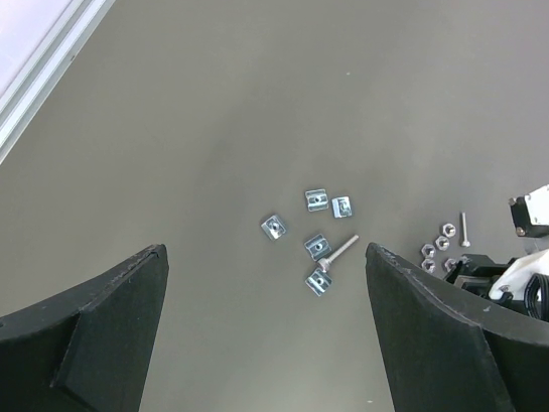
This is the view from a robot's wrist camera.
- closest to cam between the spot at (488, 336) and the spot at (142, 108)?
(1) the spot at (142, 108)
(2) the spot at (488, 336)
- (2) the spot at (488, 336)
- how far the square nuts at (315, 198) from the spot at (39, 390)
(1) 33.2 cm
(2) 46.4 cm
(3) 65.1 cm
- (1) 33.2 cm
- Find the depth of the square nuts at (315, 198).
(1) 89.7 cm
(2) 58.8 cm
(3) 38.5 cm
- (3) 38.5 cm
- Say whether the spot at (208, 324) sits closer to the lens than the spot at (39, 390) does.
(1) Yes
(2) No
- (2) No
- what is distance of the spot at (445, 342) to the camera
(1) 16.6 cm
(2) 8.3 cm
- (2) 8.3 cm
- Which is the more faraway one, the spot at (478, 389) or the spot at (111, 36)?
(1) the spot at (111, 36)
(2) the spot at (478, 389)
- (1) the spot at (111, 36)
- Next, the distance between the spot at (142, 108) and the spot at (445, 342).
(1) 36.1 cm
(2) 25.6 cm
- (1) 36.1 cm
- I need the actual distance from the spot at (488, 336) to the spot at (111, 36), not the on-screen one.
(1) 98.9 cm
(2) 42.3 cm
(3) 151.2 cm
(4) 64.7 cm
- (2) 42.3 cm
